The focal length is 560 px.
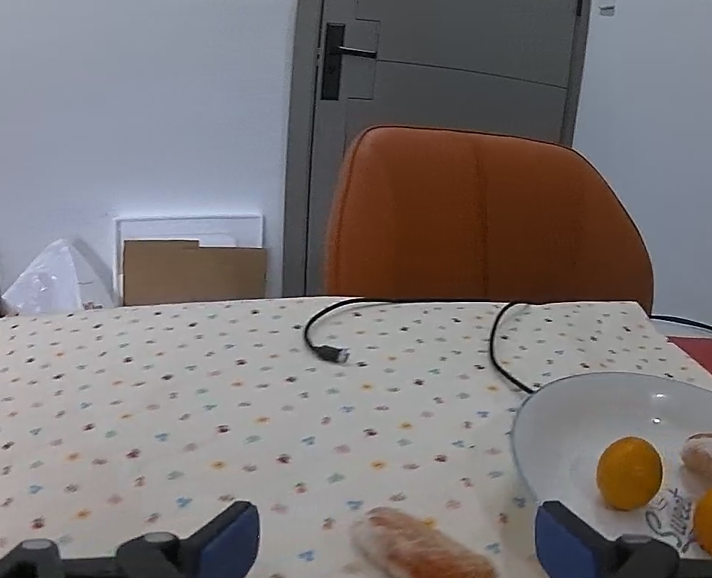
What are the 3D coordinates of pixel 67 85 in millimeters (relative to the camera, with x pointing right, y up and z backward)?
(-872, 645, -1455)

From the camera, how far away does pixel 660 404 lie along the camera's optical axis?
0.321 m

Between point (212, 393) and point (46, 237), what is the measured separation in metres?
1.550

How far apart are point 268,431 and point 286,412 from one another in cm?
2.2

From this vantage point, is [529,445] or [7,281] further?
[7,281]

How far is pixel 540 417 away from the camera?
293 mm

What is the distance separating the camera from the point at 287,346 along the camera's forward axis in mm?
429

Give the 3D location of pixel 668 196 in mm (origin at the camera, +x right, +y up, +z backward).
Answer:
(752, 252, -1206)

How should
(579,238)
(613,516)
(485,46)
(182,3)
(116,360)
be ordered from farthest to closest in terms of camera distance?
1. (485,46)
2. (182,3)
3. (579,238)
4. (116,360)
5. (613,516)

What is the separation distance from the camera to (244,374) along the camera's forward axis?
387 millimetres

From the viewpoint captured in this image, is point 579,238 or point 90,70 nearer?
point 579,238

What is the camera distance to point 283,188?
1.670 m

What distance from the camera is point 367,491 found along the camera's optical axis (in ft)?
0.907

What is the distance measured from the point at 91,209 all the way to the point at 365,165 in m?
1.288

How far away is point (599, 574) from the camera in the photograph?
0.092 meters

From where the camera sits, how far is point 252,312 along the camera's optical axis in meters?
0.487

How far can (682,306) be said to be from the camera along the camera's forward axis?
3.762 ft

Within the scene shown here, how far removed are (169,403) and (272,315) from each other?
0.152 metres

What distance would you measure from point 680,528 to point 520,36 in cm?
164.0

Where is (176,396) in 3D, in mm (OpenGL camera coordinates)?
(-120, -69, -355)

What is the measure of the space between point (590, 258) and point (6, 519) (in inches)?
28.17

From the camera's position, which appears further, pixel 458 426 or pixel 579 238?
pixel 579 238

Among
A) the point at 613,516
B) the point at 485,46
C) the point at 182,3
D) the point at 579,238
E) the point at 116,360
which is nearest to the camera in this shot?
the point at 613,516
